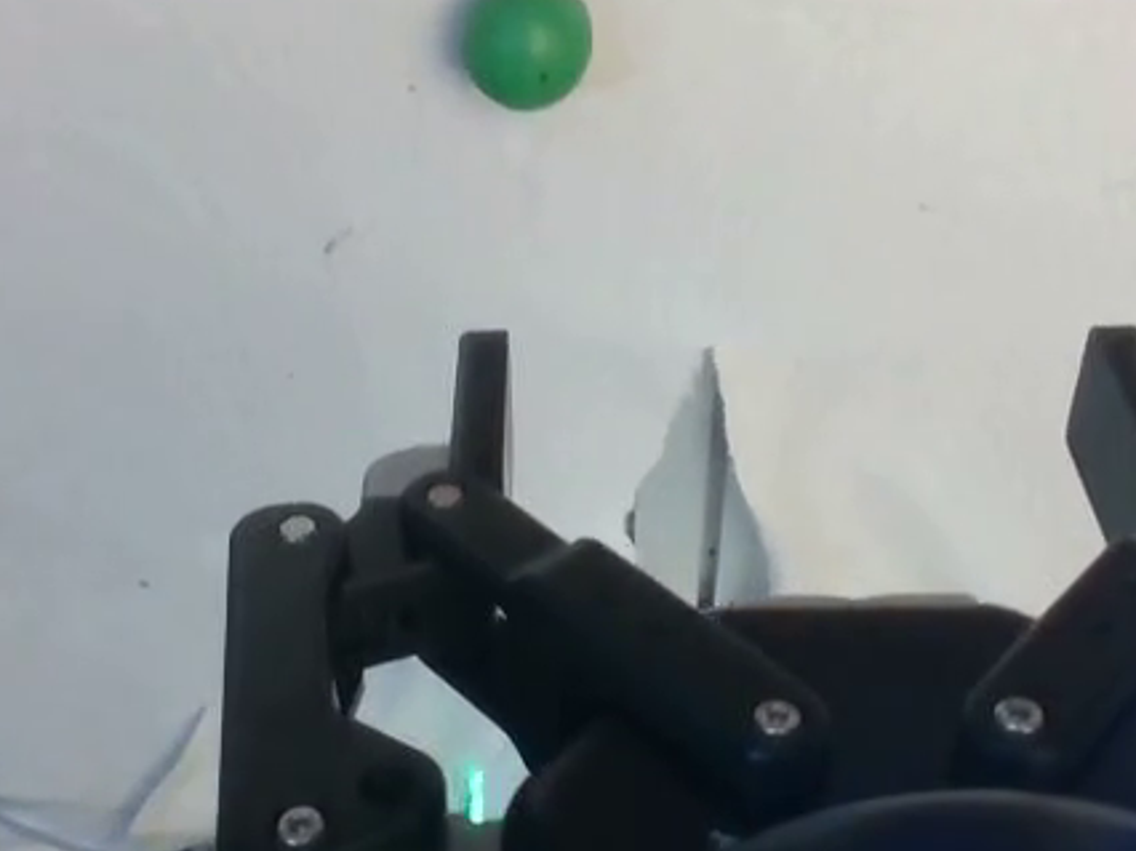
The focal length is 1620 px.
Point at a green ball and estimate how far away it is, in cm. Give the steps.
Location: (529, 25)
Endpoints: (462, 40), (590, 40)
Span in pixels = 590 - 462 = 128 px
Physical span: about 4.2 cm
Depth = focal length * physical span / span in pixels = 1620 * 4.2 / 128 = 53.2 cm
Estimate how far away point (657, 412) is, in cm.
68.8
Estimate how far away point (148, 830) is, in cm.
87.4
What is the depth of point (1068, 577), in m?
0.77
